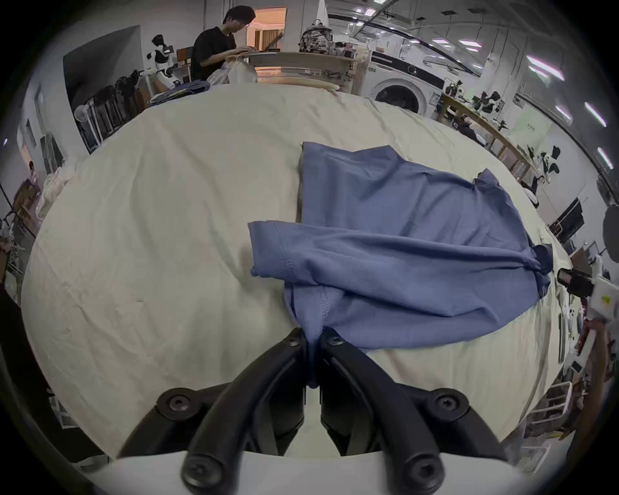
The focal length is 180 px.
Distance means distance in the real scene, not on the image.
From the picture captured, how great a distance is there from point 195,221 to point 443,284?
288 millimetres

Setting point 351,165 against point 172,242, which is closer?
point 172,242

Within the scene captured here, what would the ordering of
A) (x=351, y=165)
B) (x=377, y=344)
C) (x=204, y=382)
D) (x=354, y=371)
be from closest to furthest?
(x=354, y=371), (x=204, y=382), (x=377, y=344), (x=351, y=165)

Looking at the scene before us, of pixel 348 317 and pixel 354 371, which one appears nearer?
pixel 354 371

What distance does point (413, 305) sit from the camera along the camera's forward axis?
0.157 meters

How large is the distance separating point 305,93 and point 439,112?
1.306 metres

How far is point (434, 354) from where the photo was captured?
0.154 meters

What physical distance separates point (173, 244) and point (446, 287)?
0.305 meters

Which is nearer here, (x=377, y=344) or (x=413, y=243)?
(x=377, y=344)

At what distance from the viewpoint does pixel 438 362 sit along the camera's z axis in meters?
0.150

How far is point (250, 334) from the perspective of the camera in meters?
0.135

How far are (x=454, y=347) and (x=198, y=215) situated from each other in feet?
1.128

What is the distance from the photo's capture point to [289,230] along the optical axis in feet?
0.508

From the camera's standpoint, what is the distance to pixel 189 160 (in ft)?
0.745

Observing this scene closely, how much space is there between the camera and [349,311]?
0.150 meters

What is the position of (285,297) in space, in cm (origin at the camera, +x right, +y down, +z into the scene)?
(-2.0, 4.1, 14.5)

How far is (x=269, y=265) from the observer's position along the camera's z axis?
141 millimetres

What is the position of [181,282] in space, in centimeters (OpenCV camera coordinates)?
(-12.1, 3.2, 14.4)

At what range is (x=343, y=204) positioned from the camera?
198 mm

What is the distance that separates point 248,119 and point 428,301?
447 mm

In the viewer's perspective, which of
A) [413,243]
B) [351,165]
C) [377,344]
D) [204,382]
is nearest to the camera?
[204,382]

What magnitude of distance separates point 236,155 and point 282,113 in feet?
0.681

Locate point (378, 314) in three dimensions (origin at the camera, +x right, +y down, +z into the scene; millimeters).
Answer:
(64, 62, 157)
